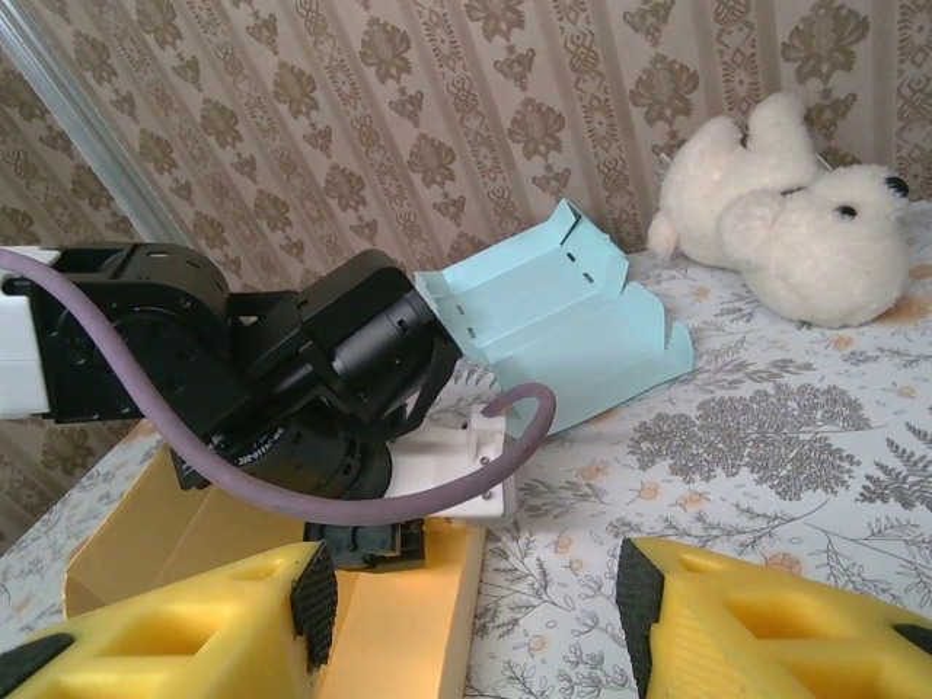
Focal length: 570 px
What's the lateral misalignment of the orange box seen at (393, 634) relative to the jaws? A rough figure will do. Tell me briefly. Close to 0.05 m to the left.
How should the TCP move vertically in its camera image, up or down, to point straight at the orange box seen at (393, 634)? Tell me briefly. Down, as the camera sees it.
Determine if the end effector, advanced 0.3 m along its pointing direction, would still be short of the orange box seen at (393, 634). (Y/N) N.
